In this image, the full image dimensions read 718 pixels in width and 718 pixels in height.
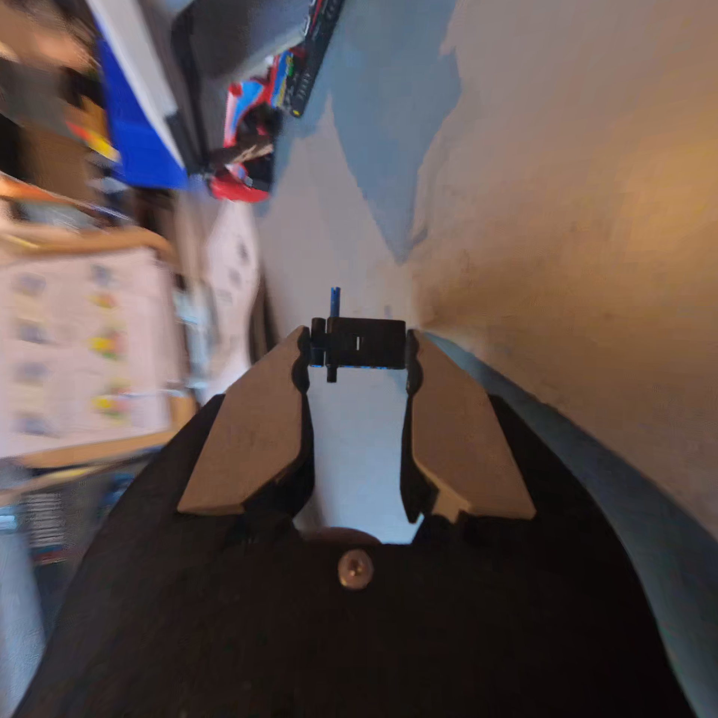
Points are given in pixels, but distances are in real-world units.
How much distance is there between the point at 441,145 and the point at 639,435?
13.5cm

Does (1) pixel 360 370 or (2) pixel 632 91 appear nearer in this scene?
(2) pixel 632 91

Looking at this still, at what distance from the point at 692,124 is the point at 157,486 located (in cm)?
15.7

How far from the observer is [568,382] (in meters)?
0.103

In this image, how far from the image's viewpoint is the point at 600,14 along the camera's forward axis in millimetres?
89

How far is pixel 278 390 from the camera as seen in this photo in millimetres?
93

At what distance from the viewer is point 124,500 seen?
6.4 cm

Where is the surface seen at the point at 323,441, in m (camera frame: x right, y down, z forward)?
(-0.029, 0.068, 0.248)

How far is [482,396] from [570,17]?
12.2 cm

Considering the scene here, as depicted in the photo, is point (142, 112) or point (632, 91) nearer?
point (632, 91)

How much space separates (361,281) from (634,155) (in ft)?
0.418

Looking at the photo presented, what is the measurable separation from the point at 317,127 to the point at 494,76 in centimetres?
13.6

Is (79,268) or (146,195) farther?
(146,195)

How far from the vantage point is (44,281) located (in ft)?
1.488

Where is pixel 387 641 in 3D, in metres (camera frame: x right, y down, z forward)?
(0.004, 0.040, 0.042)

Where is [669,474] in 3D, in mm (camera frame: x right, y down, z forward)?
(88, 33, 85)

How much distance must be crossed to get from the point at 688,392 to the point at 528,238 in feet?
0.216

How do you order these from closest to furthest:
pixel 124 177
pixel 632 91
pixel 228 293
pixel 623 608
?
pixel 623 608
pixel 632 91
pixel 228 293
pixel 124 177

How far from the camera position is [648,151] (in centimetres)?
8.4

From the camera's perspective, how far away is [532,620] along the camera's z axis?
4.4cm

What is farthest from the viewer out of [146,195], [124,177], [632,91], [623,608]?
[146,195]

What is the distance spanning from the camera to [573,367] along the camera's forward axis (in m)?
0.102

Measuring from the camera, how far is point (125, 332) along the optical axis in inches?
17.79
